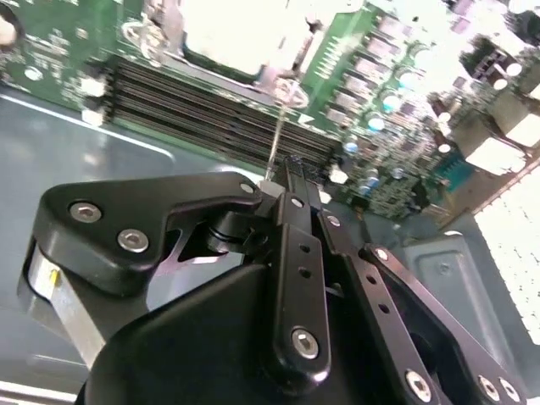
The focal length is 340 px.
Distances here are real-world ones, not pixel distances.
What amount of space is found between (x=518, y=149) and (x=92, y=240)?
195mm

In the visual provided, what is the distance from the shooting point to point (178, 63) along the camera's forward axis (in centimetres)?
17.7

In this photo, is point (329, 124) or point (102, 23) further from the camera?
point (329, 124)

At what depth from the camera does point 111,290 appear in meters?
0.069

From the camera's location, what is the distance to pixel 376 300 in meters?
0.084

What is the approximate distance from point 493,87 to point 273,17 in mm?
114

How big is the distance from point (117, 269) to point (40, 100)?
19.1 cm

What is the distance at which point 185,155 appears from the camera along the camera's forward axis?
0.720ft

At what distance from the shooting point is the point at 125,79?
0.609ft

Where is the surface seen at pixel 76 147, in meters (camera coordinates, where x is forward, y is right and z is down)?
(0.192, -0.112, -0.032)

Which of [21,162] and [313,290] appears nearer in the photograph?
[313,290]

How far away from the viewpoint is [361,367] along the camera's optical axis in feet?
0.236

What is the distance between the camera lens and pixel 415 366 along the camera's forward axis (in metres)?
0.069

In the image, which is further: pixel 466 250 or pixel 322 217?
pixel 466 250

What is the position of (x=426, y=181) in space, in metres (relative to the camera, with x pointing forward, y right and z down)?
(0.224, 0.105, -0.014)

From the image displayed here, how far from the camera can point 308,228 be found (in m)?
0.107

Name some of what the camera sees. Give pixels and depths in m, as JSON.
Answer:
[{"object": "cpu", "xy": [231, 34], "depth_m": 0.160}, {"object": "thin metal lever rod", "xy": [275, 135], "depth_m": 0.208}]

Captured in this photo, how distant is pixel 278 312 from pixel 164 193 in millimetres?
44
